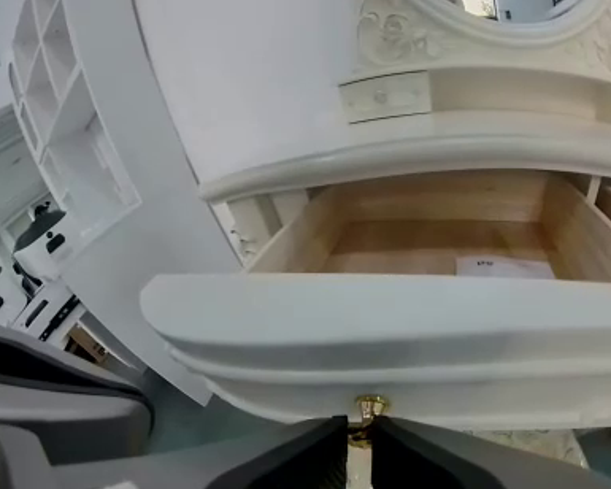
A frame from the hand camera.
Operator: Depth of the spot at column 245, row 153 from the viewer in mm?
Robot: 824
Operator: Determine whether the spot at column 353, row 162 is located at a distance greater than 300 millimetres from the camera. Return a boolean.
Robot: false
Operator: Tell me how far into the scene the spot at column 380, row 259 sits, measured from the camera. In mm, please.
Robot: 286
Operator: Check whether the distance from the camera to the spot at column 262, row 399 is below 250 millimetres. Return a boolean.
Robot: true
